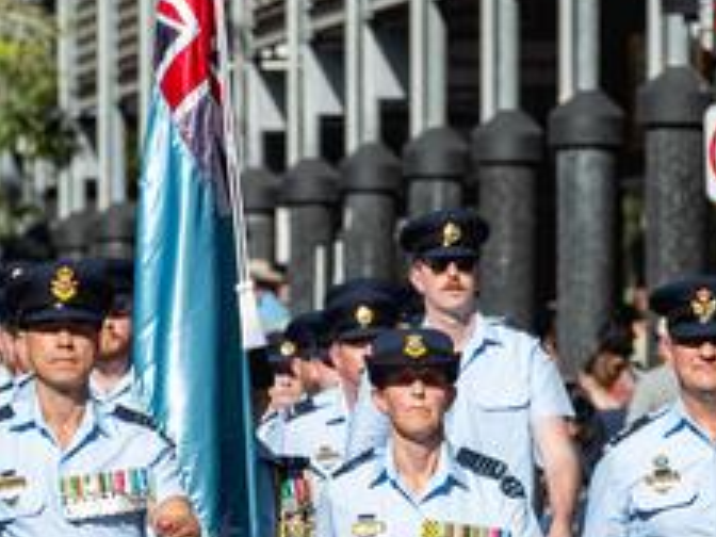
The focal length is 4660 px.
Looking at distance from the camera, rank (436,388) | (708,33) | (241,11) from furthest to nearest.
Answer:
(241,11)
(708,33)
(436,388)

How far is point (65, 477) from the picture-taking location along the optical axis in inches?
468

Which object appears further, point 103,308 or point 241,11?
point 241,11

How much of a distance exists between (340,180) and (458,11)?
8.42 ft

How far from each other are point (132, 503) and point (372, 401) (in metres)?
1.23

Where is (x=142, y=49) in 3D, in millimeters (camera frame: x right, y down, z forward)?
(-2127, -2160, 45923)

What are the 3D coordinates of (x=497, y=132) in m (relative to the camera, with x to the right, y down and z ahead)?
(0.91, -0.89, 30.47)

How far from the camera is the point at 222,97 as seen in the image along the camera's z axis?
1297 cm

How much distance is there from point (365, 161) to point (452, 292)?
840 inches

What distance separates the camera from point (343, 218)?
37537 millimetres

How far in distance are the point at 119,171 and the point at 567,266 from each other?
20.3 meters

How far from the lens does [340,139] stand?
43.9m

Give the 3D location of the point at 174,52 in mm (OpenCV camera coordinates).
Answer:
(-513, -603, 13015)

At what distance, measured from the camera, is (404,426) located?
11440mm

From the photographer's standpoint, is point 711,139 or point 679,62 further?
point 679,62

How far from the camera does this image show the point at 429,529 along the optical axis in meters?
11.5

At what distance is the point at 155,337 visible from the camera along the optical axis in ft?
40.7

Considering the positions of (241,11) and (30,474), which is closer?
(30,474)

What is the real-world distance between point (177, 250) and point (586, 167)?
1546 cm

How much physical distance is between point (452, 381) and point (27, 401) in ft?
4.03

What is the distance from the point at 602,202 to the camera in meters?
28.0

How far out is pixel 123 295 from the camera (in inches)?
522

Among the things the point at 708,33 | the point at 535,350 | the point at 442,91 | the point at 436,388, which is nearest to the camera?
the point at 436,388
